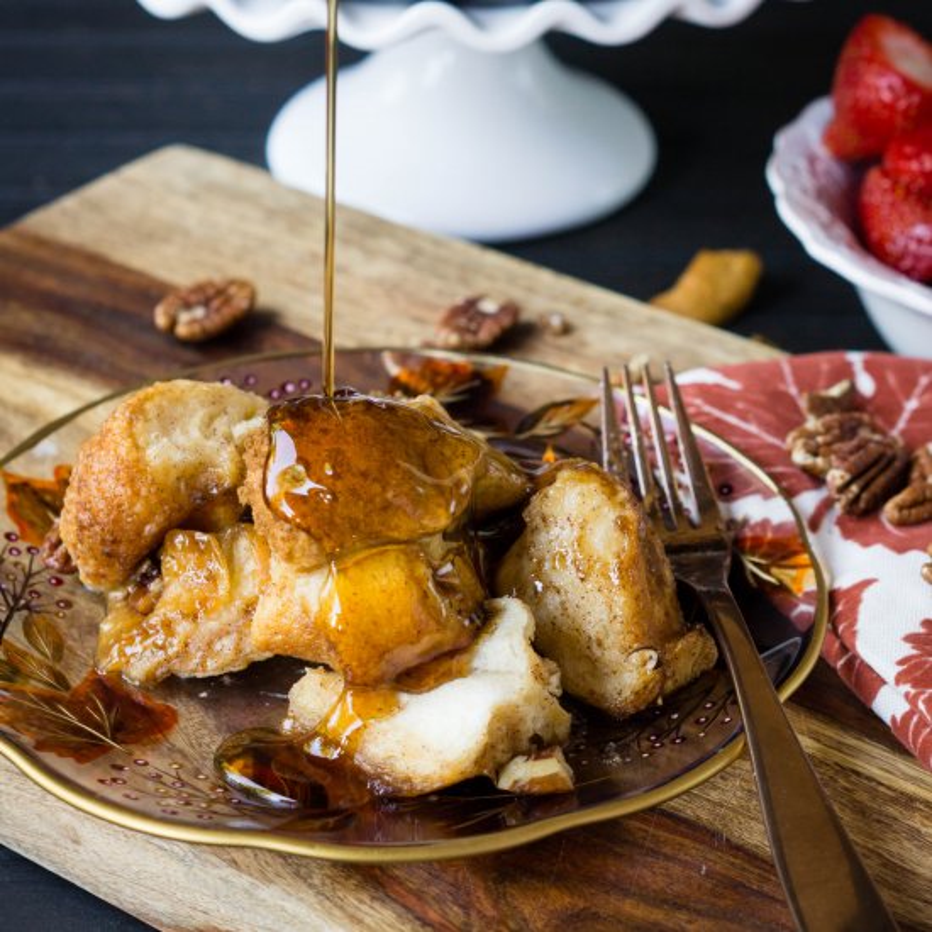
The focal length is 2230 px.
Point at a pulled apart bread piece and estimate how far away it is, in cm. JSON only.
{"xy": [368, 477], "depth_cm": 46.1}
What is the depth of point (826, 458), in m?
0.565
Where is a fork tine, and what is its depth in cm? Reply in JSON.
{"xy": [661, 451], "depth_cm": 54.4}
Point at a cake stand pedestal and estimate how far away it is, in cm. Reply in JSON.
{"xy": [468, 139], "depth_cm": 77.2}
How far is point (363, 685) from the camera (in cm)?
46.5
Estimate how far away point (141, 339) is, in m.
0.660
